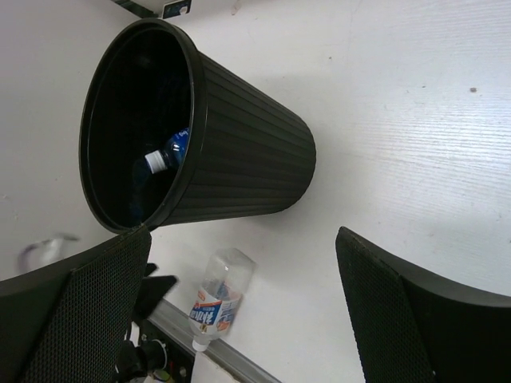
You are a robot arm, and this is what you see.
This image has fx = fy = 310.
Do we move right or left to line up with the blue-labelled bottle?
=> Left.
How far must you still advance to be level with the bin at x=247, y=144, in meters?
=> ~0.177 metres.
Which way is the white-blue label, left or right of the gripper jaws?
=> Left.
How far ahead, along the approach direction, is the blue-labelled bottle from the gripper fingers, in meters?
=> ~0.250 metres.
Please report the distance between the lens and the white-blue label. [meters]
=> ~0.531 metres.
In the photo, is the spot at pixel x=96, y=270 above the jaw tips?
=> No.
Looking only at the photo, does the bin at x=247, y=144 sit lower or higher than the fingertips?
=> Higher.
